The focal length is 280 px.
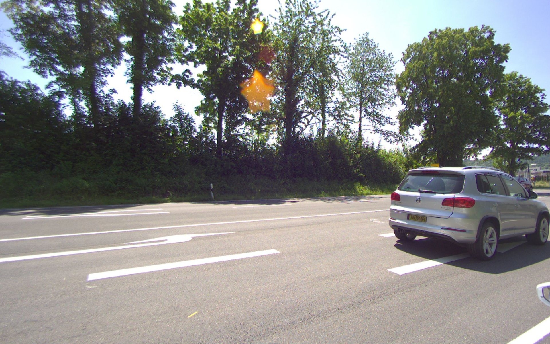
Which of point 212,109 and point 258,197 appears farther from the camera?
point 212,109

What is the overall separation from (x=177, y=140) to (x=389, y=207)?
753 inches

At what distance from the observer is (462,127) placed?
29289 mm

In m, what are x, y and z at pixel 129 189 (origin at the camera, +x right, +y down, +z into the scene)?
(-8.47, 0.83, 16.23)

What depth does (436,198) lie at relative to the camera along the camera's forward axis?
4657mm

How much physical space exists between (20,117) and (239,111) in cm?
1396

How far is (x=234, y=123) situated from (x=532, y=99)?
152 ft

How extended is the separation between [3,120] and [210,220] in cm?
1472

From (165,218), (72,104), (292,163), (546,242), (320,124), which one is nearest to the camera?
(546,242)

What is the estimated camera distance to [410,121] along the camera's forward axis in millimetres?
33242

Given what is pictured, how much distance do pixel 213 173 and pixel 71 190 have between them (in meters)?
8.21

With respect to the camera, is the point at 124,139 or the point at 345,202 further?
the point at 124,139

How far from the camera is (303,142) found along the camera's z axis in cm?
2531

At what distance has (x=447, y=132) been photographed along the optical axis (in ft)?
101

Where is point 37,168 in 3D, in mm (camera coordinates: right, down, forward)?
(-12867, -295, 15164)

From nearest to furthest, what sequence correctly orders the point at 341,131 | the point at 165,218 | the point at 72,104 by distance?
the point at 165,218 < the point at 72,104 < the point at 341,131

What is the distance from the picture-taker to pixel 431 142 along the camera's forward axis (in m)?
32.1

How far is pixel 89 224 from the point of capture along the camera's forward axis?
7.27 m

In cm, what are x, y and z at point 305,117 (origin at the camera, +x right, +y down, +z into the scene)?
(271, -520, 2724)

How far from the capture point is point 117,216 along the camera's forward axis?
27.9 ft

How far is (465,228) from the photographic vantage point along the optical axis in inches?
192

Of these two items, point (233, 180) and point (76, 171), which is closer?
point (76, 171)

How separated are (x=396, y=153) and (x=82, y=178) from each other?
117 feet
